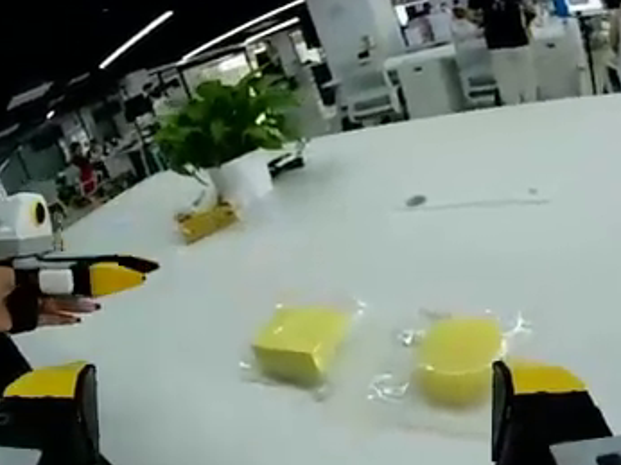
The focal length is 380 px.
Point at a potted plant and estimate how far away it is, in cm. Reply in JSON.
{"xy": [221, 128], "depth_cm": 80.8}
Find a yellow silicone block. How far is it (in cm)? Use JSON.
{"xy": [460, 350], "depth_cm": 28.1}
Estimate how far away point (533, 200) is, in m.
0.505
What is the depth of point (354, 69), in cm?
372.8
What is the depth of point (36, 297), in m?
0.308
